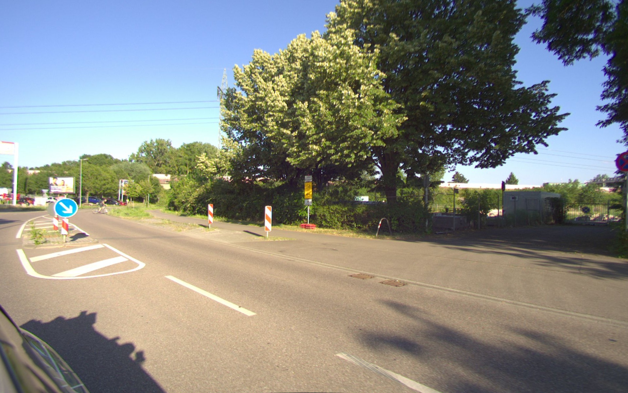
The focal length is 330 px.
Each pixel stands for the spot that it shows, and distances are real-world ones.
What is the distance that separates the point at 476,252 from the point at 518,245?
2624 mm

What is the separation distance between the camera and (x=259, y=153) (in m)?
22.1

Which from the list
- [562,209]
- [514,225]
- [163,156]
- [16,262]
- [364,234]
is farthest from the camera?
[163,156]

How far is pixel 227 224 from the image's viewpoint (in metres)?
20.6

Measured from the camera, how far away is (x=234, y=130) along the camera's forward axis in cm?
2392

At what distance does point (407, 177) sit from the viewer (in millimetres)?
16807

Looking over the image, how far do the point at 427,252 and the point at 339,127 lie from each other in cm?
695

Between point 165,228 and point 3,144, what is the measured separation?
225ft

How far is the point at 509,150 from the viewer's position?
656 inches

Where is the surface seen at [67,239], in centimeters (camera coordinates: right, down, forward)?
(-873, 154, 1177)

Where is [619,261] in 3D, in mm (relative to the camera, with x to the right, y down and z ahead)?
(7863, 1617, 8262)

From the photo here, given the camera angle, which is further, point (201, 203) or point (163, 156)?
point (163, 156)

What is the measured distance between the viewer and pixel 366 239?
13247mm

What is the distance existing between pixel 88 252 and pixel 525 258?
11700 mm

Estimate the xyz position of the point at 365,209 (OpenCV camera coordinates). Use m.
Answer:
(2.76, 0.69, 16.00)

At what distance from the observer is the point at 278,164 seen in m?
21.5

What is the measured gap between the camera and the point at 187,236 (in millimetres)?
14491

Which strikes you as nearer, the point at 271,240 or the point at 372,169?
the point at 271,240

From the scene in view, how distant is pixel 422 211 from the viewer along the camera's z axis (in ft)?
47.9

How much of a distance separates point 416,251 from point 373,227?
19.4 feet

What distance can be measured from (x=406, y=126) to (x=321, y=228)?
7.09m

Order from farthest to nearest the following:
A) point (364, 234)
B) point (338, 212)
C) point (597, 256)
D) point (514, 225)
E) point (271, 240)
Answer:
point (514, 225) > point (338, 212) > point (364, 234) > point (271, 240) > point (597, 256)

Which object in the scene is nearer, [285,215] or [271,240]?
[271,240]
